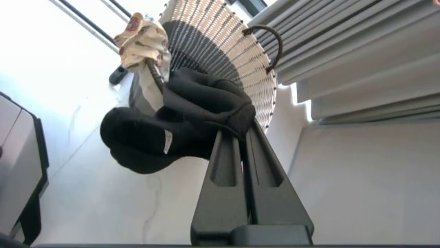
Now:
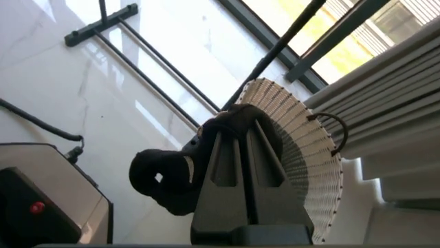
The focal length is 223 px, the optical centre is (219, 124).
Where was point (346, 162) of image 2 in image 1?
[283, 88]
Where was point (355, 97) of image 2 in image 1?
[293, 17]
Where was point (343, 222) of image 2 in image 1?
[278, 142]
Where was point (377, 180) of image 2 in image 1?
[309, 101]
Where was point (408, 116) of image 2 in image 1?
[338, 36]
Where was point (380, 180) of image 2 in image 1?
[312, 101]
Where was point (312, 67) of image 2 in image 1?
out of view
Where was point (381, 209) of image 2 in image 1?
[309, 127]
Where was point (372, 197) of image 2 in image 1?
[303, 118]
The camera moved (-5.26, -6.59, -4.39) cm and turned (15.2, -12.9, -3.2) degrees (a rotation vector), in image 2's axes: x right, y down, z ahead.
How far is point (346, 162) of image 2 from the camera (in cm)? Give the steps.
In image 1: (283, 88)
Lens distortion: small
Corrected for the turn = (283, 88) rotated by (-15.2, 12.9, 3.2) degrees = (342, 153)
Parallax in y = 153 − 162 = -9 px, too small to triangulate
Depth ≈ 129.8 cm
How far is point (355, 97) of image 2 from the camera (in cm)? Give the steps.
In image 1: (293, 17)
Lens distortion: small
Corrected for the turn = (293, 17) rotated by (-15.2, 12.9, 3.2) degrees = (349, 81)
Parallax in y = 81 − 97 = -16 px
Pixels from centre = 81 − 124 = -43 px
Depth = (focal length × move down − pixels from centre × move ahead) / parallax = (223 × (-6.59) − (-43) × (-4.39)) / (-16) = (-1469.57 − 188.77) / (-16) = -1658.34 / (-16) = 103.6 cm
